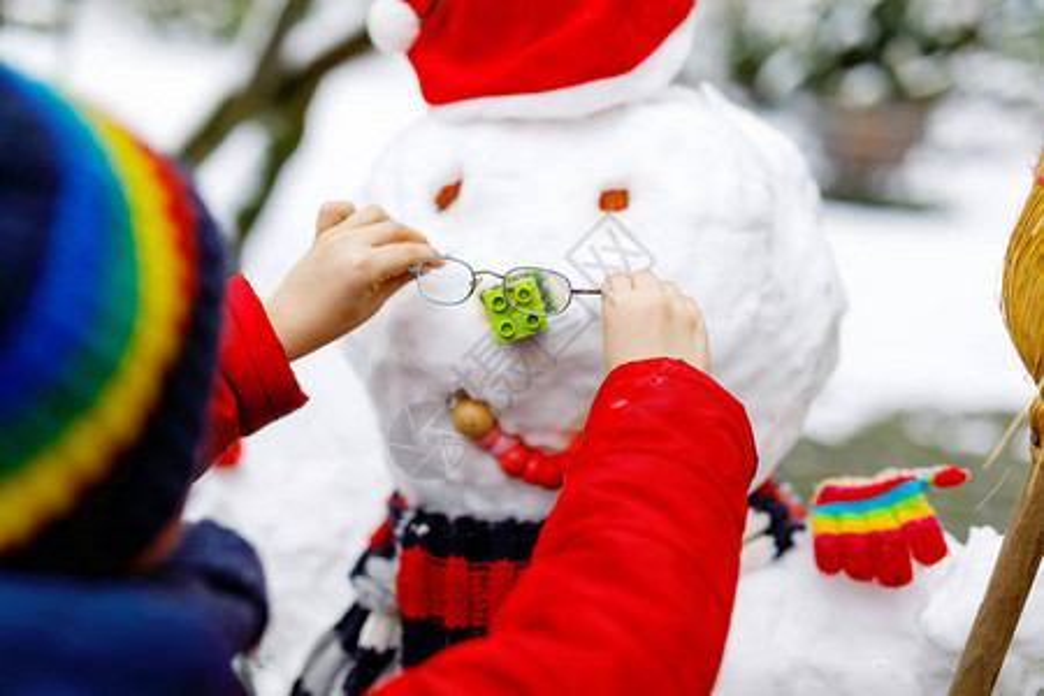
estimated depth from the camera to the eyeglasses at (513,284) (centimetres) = 85.9
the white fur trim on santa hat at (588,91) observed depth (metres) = 0.895
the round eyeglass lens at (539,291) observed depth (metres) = 0.860
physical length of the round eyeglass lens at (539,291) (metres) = 0.039
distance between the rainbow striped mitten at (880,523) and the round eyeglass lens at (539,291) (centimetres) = 24.6
